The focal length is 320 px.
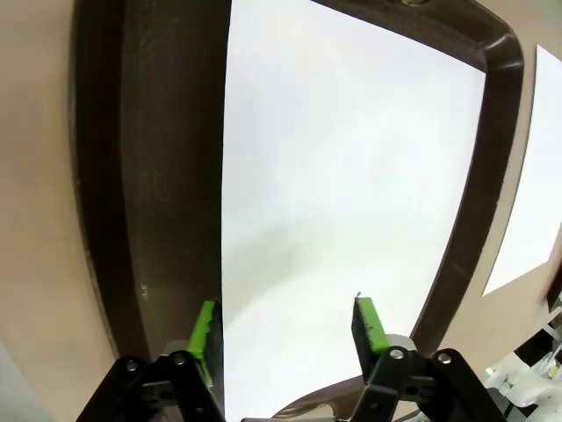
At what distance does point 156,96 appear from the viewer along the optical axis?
13.8cm

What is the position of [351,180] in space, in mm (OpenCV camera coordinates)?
(45, -18, 193)

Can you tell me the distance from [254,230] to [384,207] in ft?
0.30

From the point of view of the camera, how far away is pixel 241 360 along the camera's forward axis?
0.740 ft

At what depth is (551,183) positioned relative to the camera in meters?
0.30

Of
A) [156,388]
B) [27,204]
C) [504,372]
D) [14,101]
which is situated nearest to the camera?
[156,388]

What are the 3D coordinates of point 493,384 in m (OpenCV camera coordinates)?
(0.645, 0.525, 0.689)

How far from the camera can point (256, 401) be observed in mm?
256

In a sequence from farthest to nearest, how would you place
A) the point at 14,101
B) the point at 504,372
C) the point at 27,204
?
1. the point at 504,372
2. the point at 27,204
3. the point at 14,101

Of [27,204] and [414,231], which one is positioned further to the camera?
[414,231]

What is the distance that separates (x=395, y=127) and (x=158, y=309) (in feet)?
0.62

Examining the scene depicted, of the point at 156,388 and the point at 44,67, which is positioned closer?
the point at 156,388

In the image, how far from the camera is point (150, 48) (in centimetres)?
12.8

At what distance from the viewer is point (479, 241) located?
9.22 inches

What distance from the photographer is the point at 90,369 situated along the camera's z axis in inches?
7.46

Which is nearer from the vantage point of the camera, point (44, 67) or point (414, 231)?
point (44, 67)

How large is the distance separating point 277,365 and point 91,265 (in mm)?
172

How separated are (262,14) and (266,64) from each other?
0.03 meters

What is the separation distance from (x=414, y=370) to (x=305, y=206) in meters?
0.12

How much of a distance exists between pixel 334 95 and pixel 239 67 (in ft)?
0.18

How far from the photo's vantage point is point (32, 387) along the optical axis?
180 millimetres

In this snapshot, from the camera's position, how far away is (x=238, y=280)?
0.19 metres

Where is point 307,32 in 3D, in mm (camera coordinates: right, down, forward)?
(15, -93, 148)
